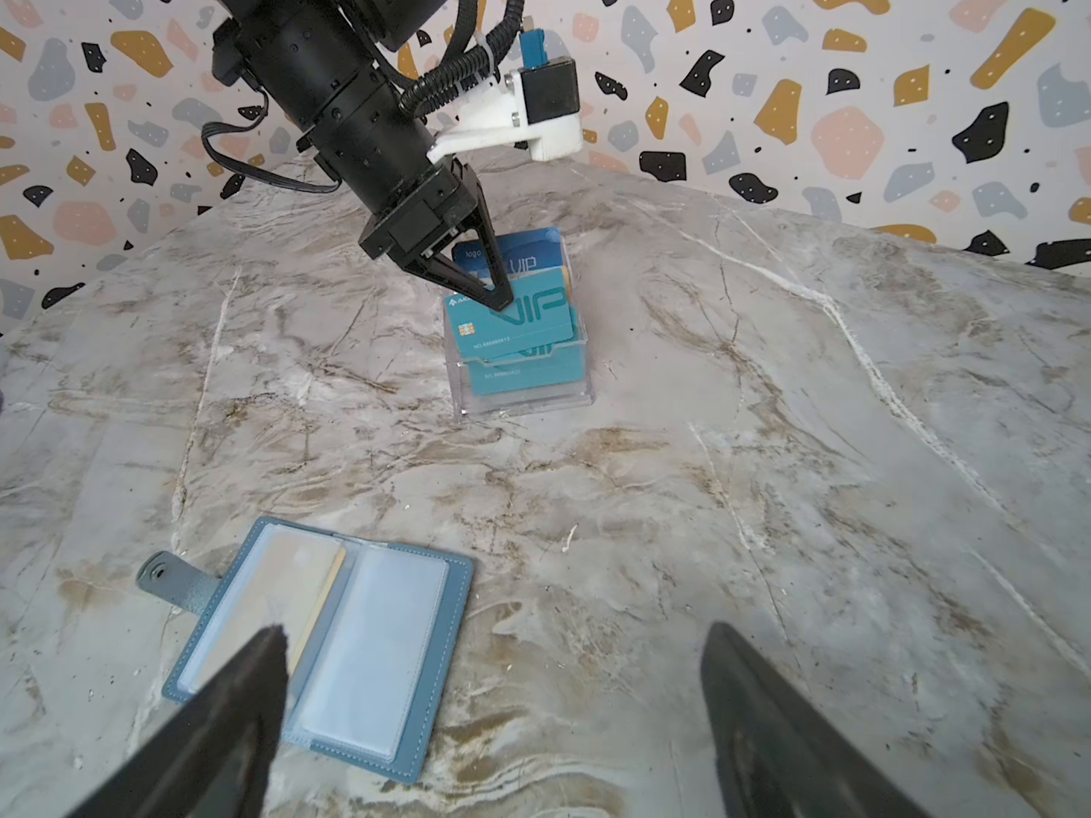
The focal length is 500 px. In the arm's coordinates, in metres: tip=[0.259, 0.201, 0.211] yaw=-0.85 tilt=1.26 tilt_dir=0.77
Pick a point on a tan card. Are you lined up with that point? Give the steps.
Tan card: pixel (294, 581)
Going straight down, the gripper lands at: (547, 802)
Error right in the image ≈ -0.146 m
Error up in the image ≈ 0.100 m
Image right, in the arm's axes = (cos(yaw), sin(yaw)) = (cos(-0.85), sin(-0.85)) = (0.660, -0.751)
Image up, in the arm's axes = (-sin(yaw), cos(yaw)) = (0.751, 0.660)
Move = error right × image right + error up × image up = -0.146 × (0.660, -0.751) + 0.100 × (0.751, 0.660) = (-0.021, 0.176) m
Goal = tip + move = (0.259, 0.201) + (-0.021, 0.176) = (0.238, 0.377) m
Distance to move = √((-0.021)² + 0.176²) = 0.177 m
Lined up (within 0.02 m)? 0.177 ≥ 0.02, so no
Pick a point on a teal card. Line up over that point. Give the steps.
Teal card: pixel (526, 310)
Going straight down, the gripper lands at: (547, 802)
Error right in the image ≈ 0.008 m, after correcting for the viewing angle (in raw pixels, the point is left of the landing spot)
Error up in the image ≈ 0.254 m
Image right, in the arm's axes = (cos(yaw), sin(yaw)) = (cos(-0.85), sin(-0.85)) = (0.660, -0.751)
Image up, in the arm's axes = (-sin(yaw), cos(yaw)) = (0.751, 0.660)
Move = error right × image right + error up × image up = 0.008 × (0.660, -0.751) + 0.254 × (0.751, 0.660) = (0.196, 0.162) m
Goal = tip + move = (0.259, 0.201) + (0.196, 0.162) = (0.455, 0.363) m
Distance to move = √(0.196² + 0.162²) = 0.254 m
Lined up before moving (within 0.02 m)? 0.254 ≥ 0.02, so no
